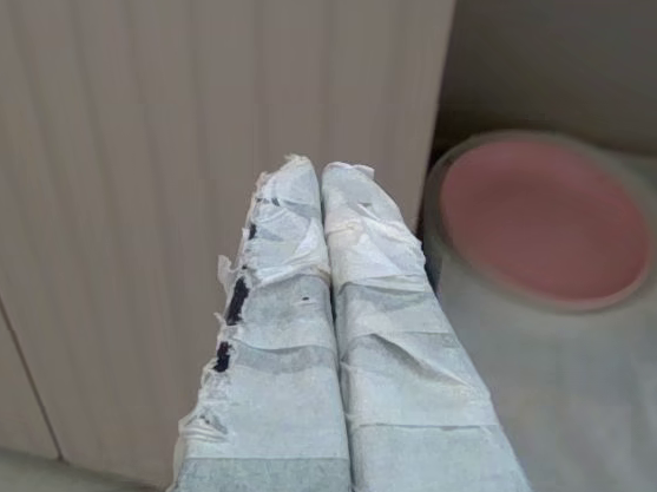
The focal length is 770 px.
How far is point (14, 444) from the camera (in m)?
1.055
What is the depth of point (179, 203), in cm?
61.9
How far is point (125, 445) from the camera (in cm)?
95.1
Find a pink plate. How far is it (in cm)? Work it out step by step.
Position in the image: (544, 222)
Edges: (444, 175), (652, 266)
Span in pixels = sqrt((652 - 444)**2 + (266 - 175)**2) = 227 px
Physical span ~ 20.4 cm
Distance = focal length * physical span / span in pixels = 770 * 20.4 / 227 = 69.2 cm
